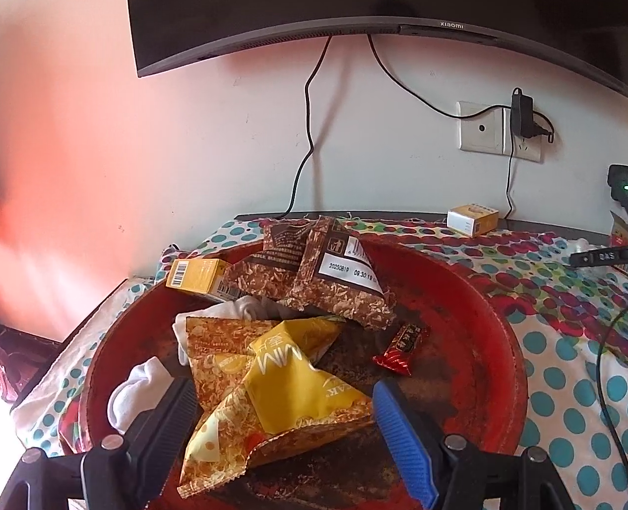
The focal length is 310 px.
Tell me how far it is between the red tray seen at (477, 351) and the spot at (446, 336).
3.2 cm

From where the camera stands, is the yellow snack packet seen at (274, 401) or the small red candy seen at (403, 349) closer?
the yellow snack packet

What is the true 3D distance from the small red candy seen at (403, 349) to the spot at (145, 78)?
62.7 cm

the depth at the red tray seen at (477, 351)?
21.2 cm

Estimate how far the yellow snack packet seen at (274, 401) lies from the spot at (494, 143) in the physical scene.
51.2 cm

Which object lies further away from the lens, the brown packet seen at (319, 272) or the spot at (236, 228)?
the spot at (236, 228)

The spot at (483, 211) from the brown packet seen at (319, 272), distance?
35.3 cm

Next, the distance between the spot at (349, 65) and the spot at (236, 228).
32.9 cm

